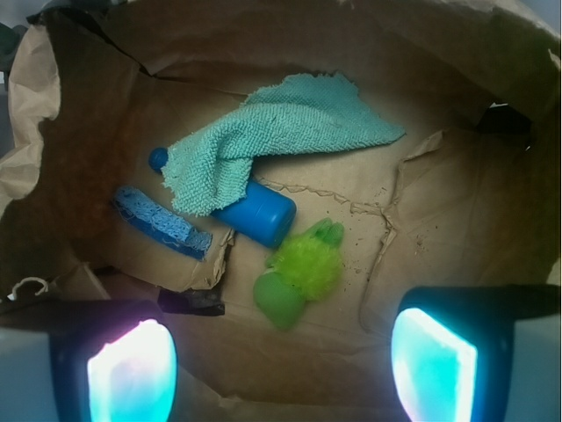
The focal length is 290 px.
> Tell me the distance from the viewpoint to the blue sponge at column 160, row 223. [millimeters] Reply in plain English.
That's 185 mm.
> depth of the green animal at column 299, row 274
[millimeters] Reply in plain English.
Depth: 188 mm.
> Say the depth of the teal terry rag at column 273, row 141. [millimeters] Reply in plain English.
That's 187 mm.
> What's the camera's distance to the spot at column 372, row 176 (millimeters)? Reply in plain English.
I'd say 208 mm.
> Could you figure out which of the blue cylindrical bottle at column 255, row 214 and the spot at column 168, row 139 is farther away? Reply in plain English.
That's the spot at column 168, row 139.
